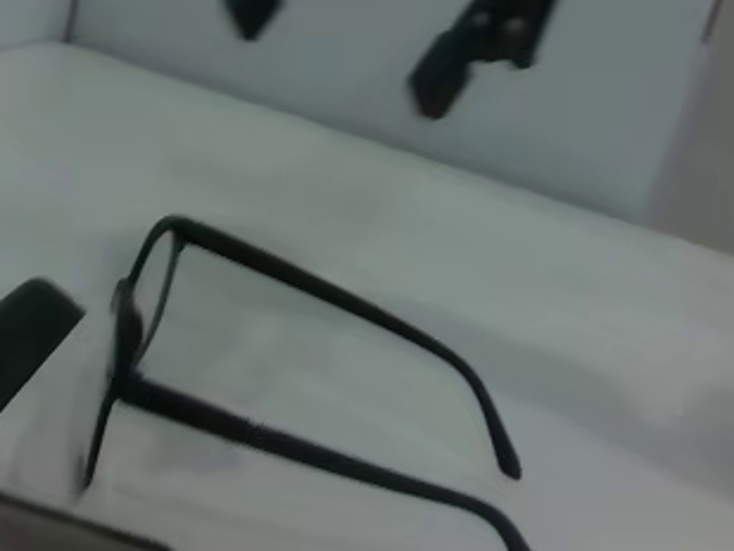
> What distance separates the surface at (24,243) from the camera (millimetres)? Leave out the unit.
590
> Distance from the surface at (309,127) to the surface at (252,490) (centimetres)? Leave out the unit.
48.4
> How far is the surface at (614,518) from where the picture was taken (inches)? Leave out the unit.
19.9
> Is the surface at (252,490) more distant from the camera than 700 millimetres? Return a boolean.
false
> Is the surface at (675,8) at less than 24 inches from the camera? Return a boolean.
false
